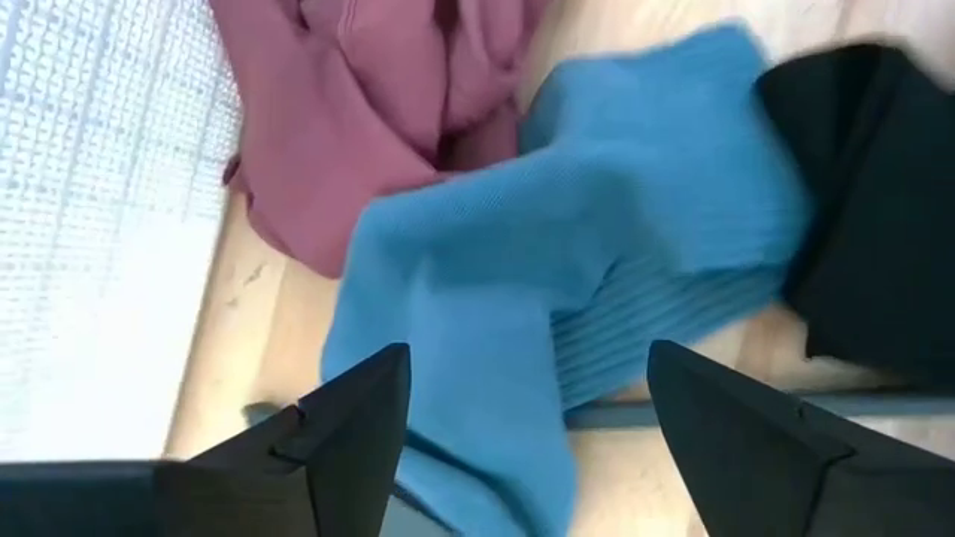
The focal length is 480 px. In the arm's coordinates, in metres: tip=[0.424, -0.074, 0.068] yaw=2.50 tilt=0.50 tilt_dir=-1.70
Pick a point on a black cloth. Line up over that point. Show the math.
Black cloth: at (860, 112)
Going straight down, the gripper lands at: (552, 344)
Error right in the image ≈ 0.087 m
Error up in the image ≈ 0.065 m
Image right, in the arm's axes = (cos(yaw), sin(yaw)) = (cos(2.50), sin(2.50)) = (-0.801, 0.598)
Image up, in the arm's axes = (-sin(yaw), cos(yaw)) = (-0.598, -0.801)
Move = error right × image right + error up × image up = 0.087 × (-0.801, 0.598) + 0.065 × (-0.598, -0.801) = (-0.109, 0.000) m
Target = tip + move = (0.424, -0.074) + (-0.109, 0.000) = (0.315, -0.074) m
Distance to move = √((-0.109)² + 0.000²) = 0.109 m
Already lined up (within 0.02 m)? 0.109 ≥ 0.02, so no
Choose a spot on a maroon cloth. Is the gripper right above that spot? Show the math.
Maroon cloth: at (376, 79)
Going straight down, the gripper lands at: (552, 344)
Error right in the image ≈ -0.056 m
Error up in the image ≈ 0.088 m
Image right, in the arm's axes = (cos(yaw), sin(yaw)) = (cos(2.50), sin(2.50)) = (-0.801, 0.598)
Image up, in the arm's axes = (-sin(yaw), cos(yaw)) = (-0.598, -0.801)
Move = error right × image right + error up × image up = -0.056 × (-0.801, 0.598) + 0.088 × (-0.598, -0.801) = (-0.008, -0.104) m
Target = tip + move = (0.424, -0.074) + (-0.008, -0.104) = (0.416, -0.178) m
Distance to move = √((-0.008)² + (-0.104)²) = 0.104 m
Lined up (within 0.02 m)? 0.104 ≥ 0.02, so no
